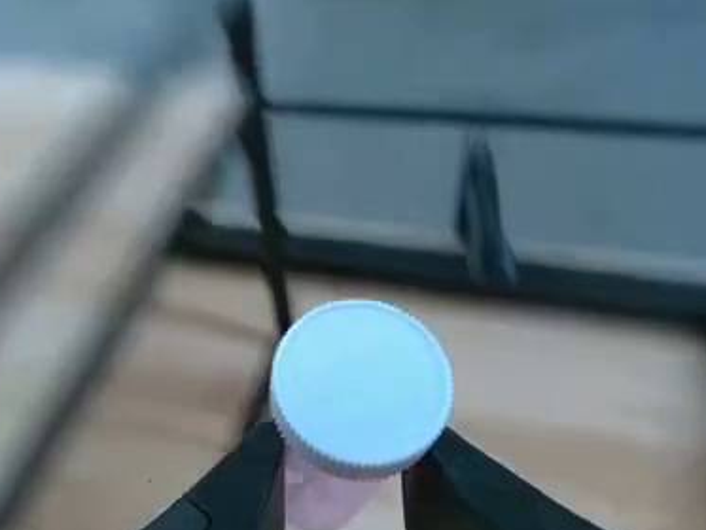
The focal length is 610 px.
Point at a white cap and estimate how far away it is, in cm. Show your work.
Pixel: (358, 385)
Opposite edges: (271, 389), (453, 389)
Size in the image = 453 − 271 = 182 px
Physical size ≈ 2.5 cm
Distance = focal length × physical size ÷ size in the image = 610 × 2.5 ÷ 182 = 8.4 cm
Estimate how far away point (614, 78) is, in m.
1.730
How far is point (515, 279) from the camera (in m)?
0.328
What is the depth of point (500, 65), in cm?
183.5
